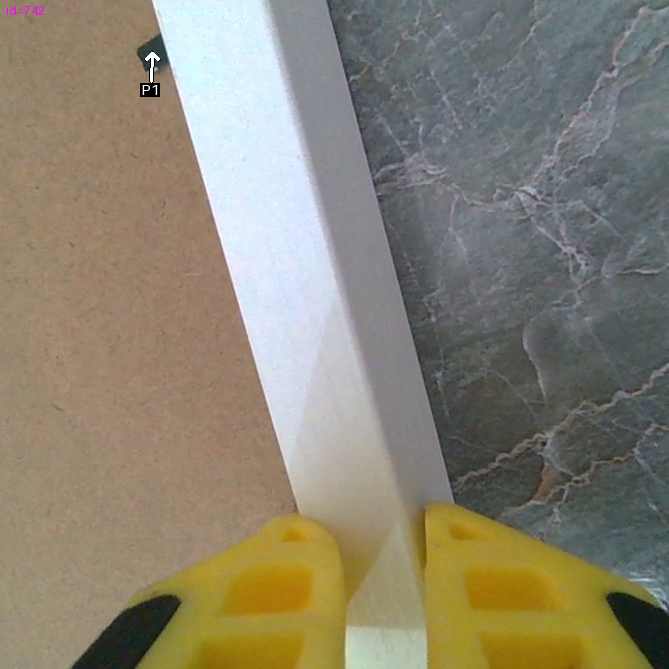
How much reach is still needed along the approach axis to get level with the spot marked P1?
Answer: 52 millimetres
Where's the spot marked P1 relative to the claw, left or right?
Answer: Left
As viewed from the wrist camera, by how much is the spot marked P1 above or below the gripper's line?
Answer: Up 75 millimetres
